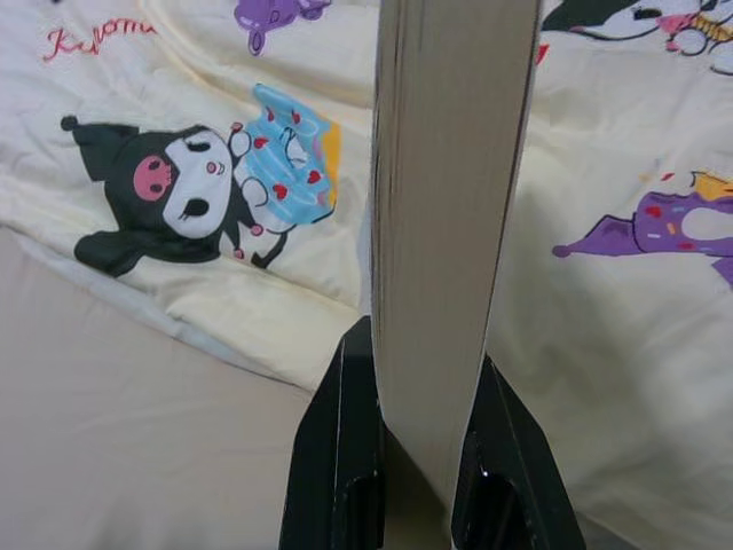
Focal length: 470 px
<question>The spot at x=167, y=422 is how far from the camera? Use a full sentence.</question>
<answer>Measured from the camera, the spot at x=167, y=422 is 14.8 inches away.</answer>
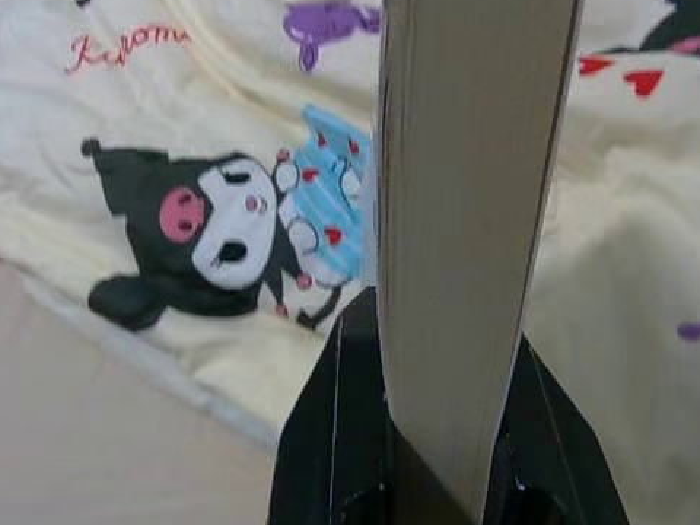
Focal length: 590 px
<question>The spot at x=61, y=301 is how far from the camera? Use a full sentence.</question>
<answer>Measured from the camera, the spot at x=61, y=301 is 19.4 inches away.</answer>
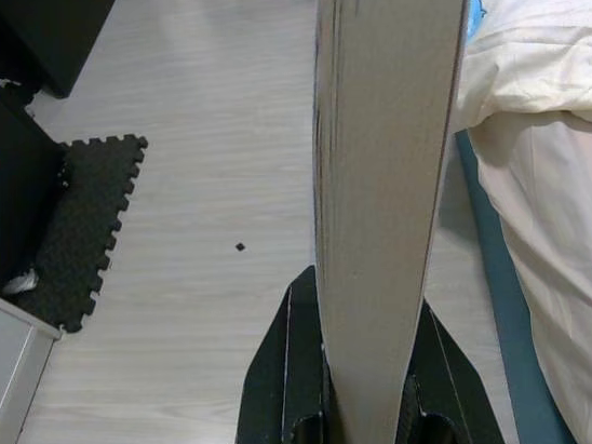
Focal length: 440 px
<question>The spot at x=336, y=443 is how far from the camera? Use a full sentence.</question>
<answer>Measured from the camera, the spot at x=336, y=443 is 2.9 inches away.</answer>
